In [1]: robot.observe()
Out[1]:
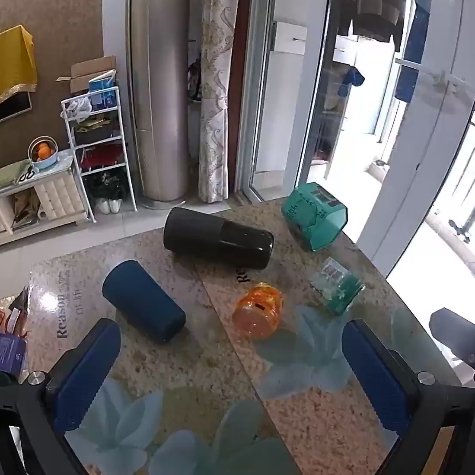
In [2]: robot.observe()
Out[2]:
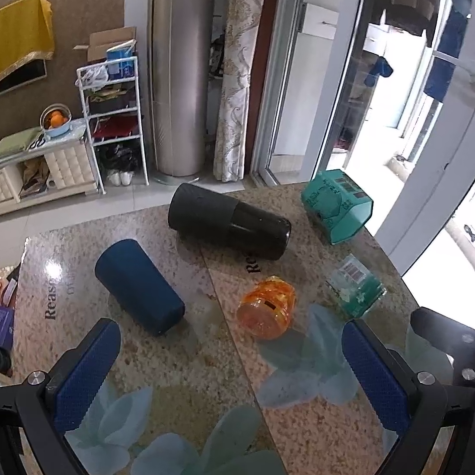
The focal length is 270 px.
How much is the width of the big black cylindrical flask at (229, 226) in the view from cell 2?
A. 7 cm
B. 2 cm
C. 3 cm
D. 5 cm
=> A
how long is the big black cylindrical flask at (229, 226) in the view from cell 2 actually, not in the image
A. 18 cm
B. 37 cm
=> A
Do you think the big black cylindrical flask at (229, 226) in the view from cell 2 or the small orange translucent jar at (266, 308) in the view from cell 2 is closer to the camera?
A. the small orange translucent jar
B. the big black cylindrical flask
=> A
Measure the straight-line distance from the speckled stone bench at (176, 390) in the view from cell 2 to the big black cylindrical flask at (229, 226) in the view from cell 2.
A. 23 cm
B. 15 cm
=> A
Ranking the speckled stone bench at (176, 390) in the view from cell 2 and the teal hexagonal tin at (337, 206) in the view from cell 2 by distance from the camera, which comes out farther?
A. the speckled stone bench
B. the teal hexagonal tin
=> B
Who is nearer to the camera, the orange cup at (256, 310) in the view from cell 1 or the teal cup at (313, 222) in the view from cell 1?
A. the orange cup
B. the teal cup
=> A
